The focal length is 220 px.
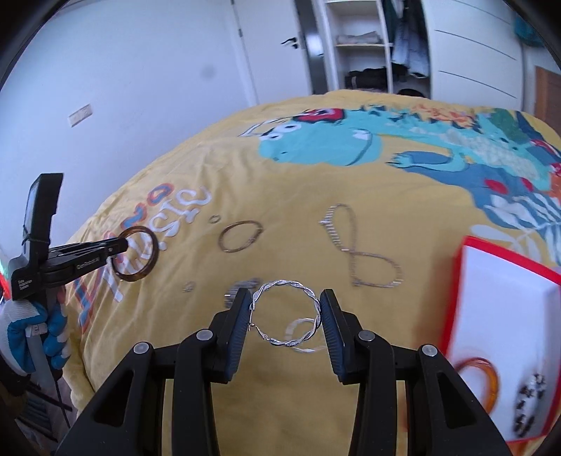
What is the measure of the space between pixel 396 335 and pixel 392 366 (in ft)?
0.461

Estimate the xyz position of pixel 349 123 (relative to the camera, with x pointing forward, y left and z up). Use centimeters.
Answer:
(56.5, -19.4, 35.1)

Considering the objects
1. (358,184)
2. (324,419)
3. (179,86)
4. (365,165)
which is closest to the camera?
(324,419)

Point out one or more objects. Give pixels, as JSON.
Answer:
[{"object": "orange bangle", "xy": [484, 382]}, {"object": "twisted silver hoop", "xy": [315, 301]}, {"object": "red jewelry box", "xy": [504, 316]}]

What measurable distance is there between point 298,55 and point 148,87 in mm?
1201

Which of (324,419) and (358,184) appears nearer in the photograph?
(324,419)

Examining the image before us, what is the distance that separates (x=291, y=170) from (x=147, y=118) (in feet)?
4.900

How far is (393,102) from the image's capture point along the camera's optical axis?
0.712 m

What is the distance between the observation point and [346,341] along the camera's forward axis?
7.5 cm

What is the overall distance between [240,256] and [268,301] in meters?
0.079

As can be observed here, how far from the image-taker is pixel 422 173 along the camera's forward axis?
1.070ft

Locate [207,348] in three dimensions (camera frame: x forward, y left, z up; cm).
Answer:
(7.0, 2.9, -4.1)

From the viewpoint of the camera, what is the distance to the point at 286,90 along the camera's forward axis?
1661 mm

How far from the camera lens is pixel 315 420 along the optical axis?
0.432ft

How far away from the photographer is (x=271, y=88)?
69.46 inches

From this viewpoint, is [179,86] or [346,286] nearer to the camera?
[346,286]

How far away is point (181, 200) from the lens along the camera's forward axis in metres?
0.413

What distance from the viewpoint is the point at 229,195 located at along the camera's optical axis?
15.44 inches
